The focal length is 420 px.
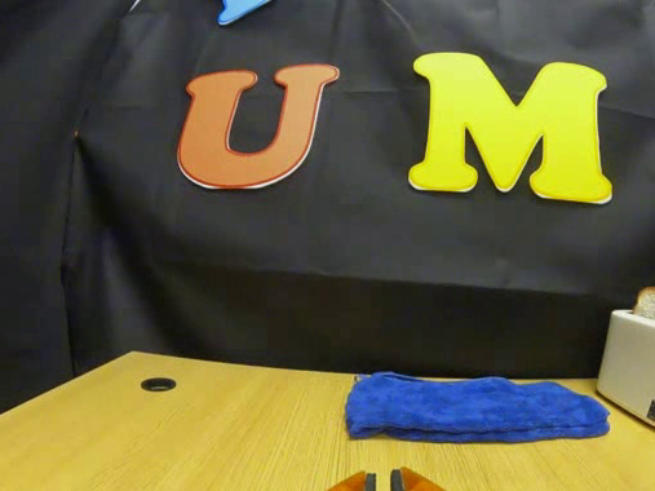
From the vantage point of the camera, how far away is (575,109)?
1.831ft

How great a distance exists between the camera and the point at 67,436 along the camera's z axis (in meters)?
0.326

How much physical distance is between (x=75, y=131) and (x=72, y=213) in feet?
0.644

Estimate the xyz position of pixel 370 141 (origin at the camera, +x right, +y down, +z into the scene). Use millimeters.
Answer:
(63, -191, 637)

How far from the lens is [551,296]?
0.542 meters

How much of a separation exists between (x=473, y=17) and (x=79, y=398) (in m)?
0.934

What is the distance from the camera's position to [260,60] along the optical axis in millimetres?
715

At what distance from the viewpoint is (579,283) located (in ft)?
1.746

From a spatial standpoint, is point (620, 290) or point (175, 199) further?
point (175, 199)

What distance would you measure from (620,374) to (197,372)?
62.2 centimetres

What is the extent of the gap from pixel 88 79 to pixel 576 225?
39.23 inches

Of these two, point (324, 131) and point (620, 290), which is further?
point (324, 131)

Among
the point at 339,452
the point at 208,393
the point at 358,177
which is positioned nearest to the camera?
the point at 339,452

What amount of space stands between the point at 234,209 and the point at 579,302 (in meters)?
0.573

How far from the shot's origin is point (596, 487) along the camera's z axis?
9.73 inches

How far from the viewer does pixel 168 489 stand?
0.269m

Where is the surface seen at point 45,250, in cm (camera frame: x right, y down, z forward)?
(-54.4, -1.4, 65.0)

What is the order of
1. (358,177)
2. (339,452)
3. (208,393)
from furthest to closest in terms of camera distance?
(358,177) > (208,393) > (339,452)

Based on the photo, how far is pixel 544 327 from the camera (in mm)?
546

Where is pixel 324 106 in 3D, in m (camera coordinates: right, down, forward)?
(-0.012, -0.271, 0.667)

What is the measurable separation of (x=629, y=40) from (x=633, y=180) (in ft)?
1.176

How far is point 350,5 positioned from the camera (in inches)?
27.42

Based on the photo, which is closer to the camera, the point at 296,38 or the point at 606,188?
the point at 606,188
